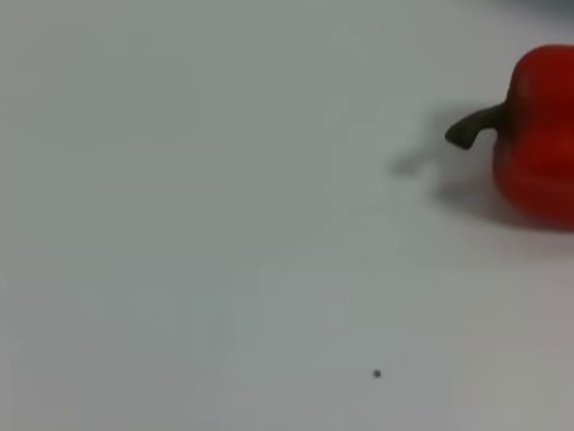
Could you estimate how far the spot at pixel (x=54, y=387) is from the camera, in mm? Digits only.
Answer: 422
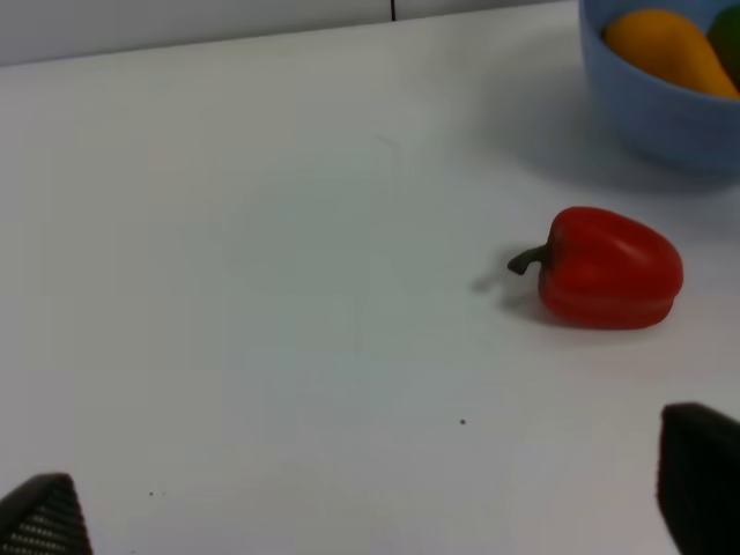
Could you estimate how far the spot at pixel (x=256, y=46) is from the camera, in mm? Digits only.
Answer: 689
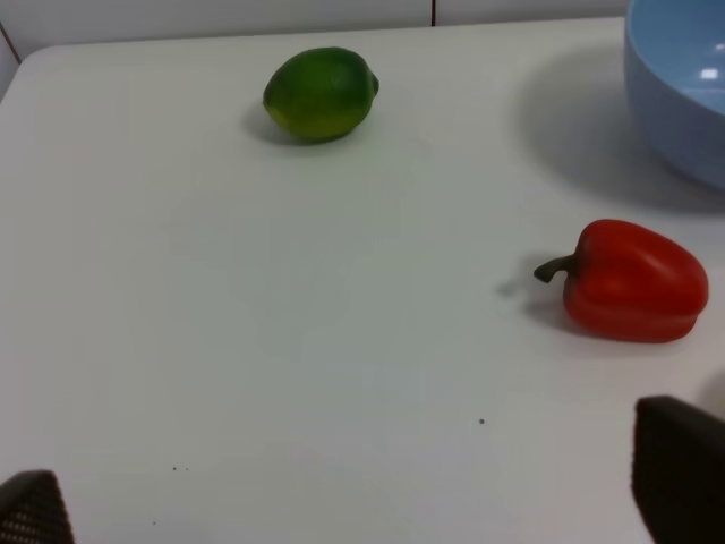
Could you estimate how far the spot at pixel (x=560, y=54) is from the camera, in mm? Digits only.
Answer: 662
